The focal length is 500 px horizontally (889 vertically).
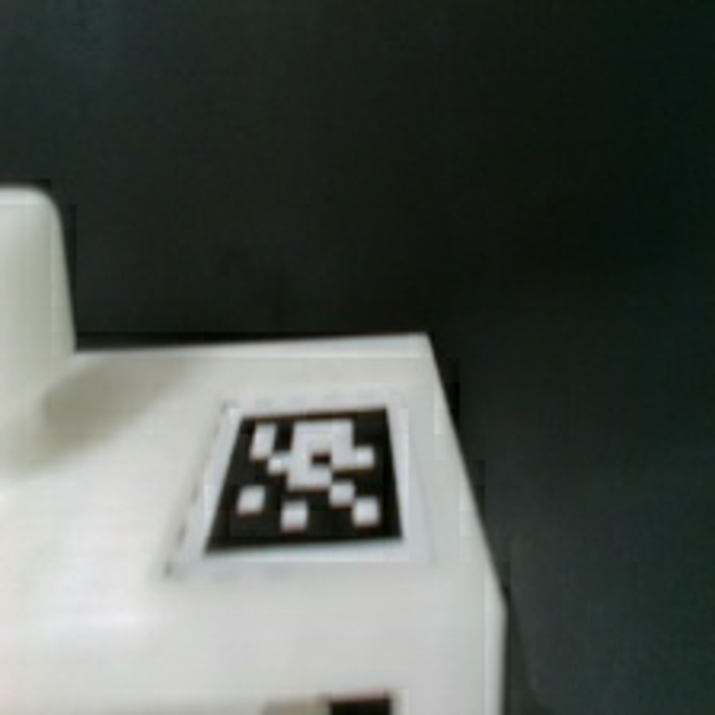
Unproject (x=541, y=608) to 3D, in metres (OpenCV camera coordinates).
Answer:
(0.037, 0.030, 0.106)

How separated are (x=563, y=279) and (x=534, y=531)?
2.9cm

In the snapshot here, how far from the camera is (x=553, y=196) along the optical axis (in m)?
0.09

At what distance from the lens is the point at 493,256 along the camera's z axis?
9.4 cm

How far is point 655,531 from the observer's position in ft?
0.35

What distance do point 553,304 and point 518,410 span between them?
0.01 m

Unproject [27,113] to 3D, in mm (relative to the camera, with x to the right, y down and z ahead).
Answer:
(-56, -22, 84)

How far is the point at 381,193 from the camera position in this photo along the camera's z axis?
0.09m

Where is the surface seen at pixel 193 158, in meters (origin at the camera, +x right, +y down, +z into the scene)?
(-0.029, -0.019, 0.087)

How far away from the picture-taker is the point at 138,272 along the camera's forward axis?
8.9 centimetres

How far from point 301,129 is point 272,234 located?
0.038 feet

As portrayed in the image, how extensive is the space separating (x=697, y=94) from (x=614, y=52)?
1.7 cm

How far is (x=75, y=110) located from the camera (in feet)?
0.28

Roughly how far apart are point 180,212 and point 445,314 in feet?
0.16

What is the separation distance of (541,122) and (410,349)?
0.110 feet

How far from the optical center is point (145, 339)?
0.299ft

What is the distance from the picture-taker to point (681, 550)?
10.7cm

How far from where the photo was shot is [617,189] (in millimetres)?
94
